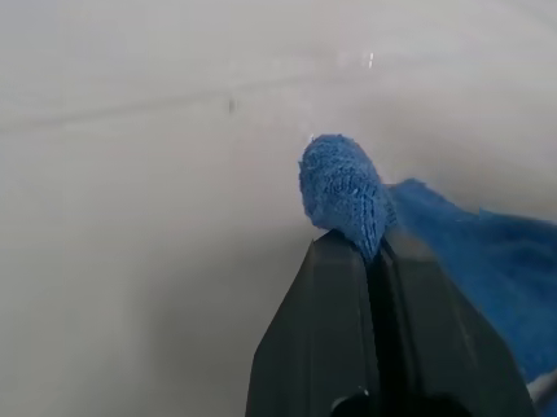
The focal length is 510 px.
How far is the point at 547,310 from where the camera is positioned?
164 mm

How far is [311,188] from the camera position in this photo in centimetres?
9.9

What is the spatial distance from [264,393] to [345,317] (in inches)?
0.55

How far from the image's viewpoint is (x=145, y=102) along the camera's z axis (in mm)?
240

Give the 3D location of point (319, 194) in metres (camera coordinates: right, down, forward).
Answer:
(0.008, -0.002, 0.095)

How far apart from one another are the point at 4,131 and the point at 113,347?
0.391ft

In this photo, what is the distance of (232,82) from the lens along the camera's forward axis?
26.4cm

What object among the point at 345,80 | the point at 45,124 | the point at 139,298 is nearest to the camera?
the point at 139,298

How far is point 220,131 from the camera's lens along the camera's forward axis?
0.758 ft

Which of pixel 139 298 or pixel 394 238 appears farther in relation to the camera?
pixel 139 298

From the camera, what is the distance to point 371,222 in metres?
0.086

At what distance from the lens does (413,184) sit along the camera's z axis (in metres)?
0.202

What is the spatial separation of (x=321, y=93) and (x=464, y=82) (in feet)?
0.314

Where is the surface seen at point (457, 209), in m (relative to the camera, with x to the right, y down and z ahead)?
(0.070, 0.000, 0.194)

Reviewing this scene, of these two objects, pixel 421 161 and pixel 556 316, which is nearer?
pixel 556 316

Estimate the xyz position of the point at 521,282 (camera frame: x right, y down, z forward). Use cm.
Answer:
(8.4, 2.6, 17.1)

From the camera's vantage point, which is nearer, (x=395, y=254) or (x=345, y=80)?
(x=395, y=254)

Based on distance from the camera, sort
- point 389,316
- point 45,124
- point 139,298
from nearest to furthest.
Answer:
point 389,316 → point 139,298 → point 45,124

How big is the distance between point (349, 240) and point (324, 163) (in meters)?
0.020

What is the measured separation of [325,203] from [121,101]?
173mm

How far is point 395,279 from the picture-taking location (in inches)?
2.82

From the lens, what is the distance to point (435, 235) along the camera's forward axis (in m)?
0.176
